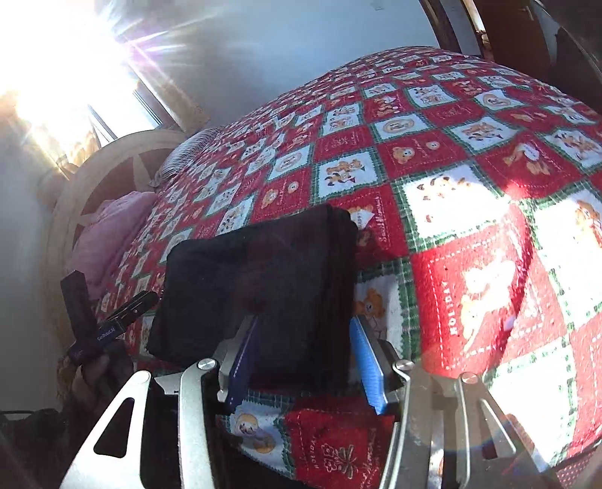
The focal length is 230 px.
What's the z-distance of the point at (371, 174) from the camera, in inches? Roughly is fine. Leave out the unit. 9
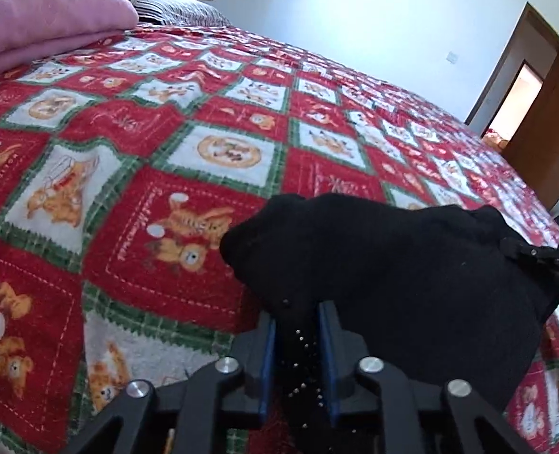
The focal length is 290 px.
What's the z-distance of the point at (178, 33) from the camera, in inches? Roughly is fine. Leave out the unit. 25
